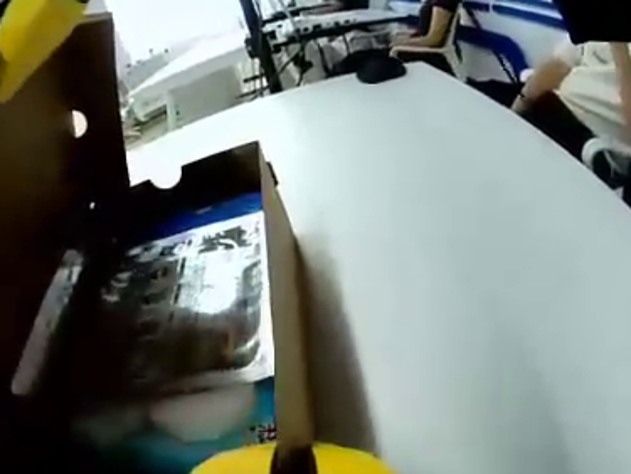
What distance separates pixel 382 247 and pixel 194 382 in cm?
17.2

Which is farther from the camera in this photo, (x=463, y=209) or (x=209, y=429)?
(x=463, y=209)

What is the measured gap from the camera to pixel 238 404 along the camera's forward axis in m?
0.130

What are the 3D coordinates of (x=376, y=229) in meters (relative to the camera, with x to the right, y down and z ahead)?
(0.049, -0.007, 0.283)

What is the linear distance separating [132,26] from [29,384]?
15.922 feet

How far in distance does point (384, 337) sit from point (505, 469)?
10.8 cm

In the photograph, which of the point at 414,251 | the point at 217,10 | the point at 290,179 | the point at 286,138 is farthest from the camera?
the point at 217,10

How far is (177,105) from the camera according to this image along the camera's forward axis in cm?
211.2

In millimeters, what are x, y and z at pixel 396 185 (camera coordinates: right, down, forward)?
(75, -49, 324)

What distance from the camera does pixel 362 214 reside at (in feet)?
0.991

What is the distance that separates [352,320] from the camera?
0.221m

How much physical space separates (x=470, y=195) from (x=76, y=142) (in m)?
0.326

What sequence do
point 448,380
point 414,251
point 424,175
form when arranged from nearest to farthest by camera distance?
point 448,380 < point 414,251 < point 424,175

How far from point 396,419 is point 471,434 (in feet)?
0.138

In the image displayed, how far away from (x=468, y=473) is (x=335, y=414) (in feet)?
0.261

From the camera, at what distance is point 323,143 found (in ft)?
1.407

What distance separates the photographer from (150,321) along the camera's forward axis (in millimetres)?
173

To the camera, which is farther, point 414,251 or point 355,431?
point 414,251

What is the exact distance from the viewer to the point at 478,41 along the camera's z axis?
1774 millimetres

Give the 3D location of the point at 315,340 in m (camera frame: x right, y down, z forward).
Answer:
(0.000, 0.064, 0.214)

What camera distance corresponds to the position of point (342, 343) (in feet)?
0.685

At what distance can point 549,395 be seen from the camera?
0.148 metres
